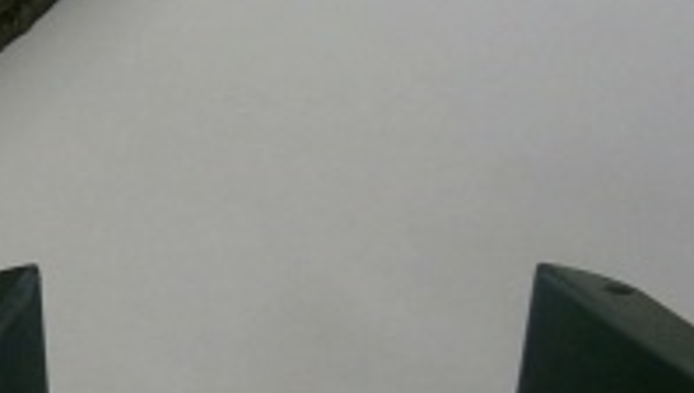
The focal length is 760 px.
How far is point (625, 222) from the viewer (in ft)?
0.72

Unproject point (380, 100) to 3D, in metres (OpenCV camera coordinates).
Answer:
(0.010, -0.032, 0.273)

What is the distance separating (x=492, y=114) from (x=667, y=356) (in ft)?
0.59

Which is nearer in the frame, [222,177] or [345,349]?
[345,349]

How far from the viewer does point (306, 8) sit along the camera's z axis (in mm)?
318

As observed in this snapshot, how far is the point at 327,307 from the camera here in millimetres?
221

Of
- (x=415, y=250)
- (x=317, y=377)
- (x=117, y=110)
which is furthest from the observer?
(x=117, y=110)

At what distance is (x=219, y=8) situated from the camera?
1.091 ft

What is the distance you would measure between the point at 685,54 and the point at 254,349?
157 millimetres

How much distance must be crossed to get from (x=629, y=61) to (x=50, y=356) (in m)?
0.20

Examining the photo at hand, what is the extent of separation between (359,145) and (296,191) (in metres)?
0.03

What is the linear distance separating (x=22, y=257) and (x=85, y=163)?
0.05 m

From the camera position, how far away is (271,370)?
8.30 inches

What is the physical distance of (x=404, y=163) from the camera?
251mm

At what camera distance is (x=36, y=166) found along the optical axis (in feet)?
0.96

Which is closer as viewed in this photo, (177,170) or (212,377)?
(212,377)

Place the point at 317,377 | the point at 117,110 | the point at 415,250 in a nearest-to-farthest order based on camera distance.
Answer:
the point at 317,377 < the point at 415,250 < the point at 117,110

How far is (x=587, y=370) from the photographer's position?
0.09 m

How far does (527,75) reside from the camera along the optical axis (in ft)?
0.87

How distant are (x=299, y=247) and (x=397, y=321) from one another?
4.2cm

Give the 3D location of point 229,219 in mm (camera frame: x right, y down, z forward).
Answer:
(-39, 8, 252)

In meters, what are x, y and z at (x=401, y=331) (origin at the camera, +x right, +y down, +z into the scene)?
(0.014, 0.037, 0.211)

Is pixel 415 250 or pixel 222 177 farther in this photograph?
pixel 222 177
